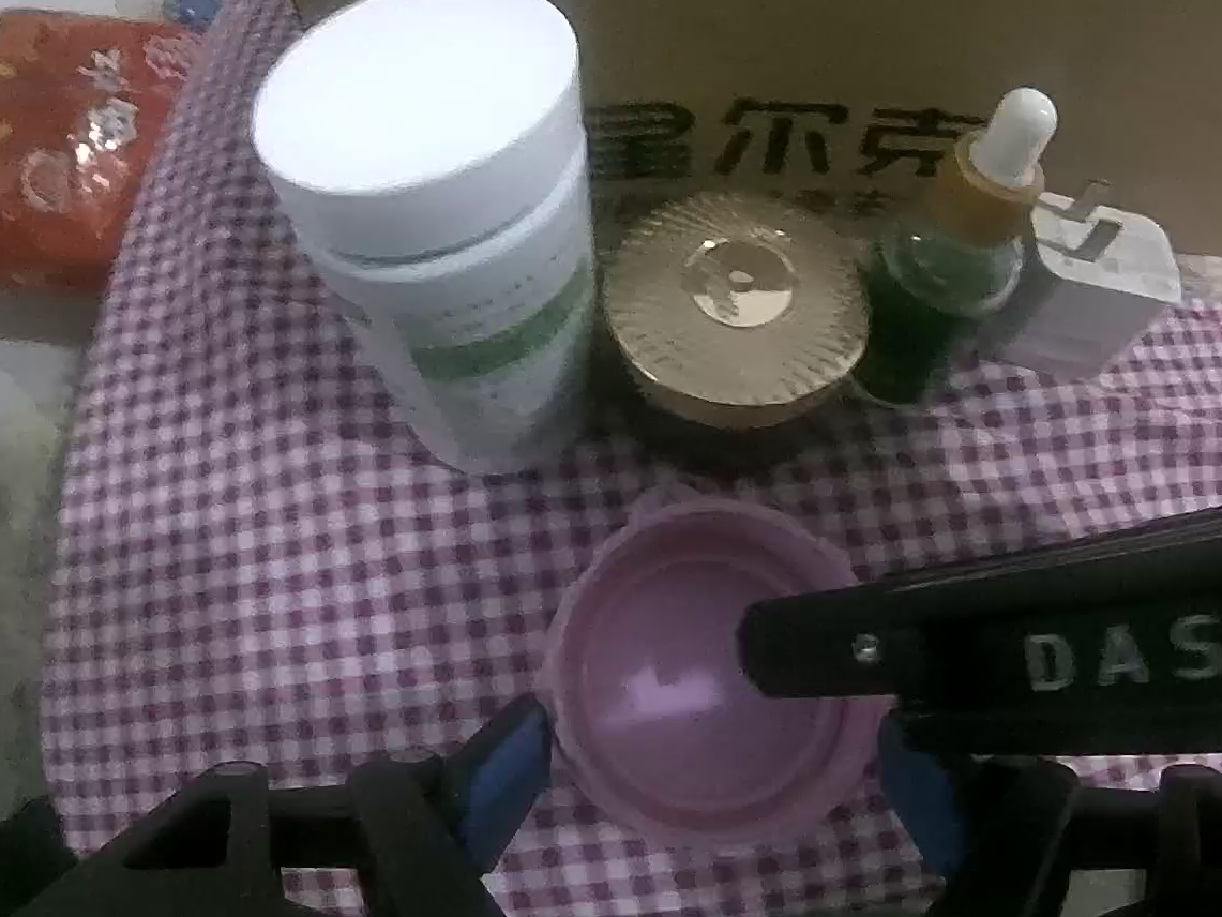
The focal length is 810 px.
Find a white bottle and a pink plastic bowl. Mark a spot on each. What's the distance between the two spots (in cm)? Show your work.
White bottle: at (446, 234), depth ≈ 10.4 cm
Pink plastic bowl: at (669, 695), depth ≈ 15.3 cm
Gap in the image plane ≈ 7.9 cm
Depth gap = 15.3 - 10.4 = 4.9 cm
Straight-line distance = sqrt(gap in the image plane^2 + depth gap^2) = sqrt(7.9^2 + 4.9^2) = 9.3 cm
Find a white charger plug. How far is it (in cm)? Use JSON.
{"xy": [1087, 286], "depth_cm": 17.0}
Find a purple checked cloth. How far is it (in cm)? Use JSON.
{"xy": [284, 576], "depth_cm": 17.8}
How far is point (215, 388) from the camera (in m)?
0.19
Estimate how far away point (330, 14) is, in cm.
11.4
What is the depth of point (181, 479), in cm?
18.2
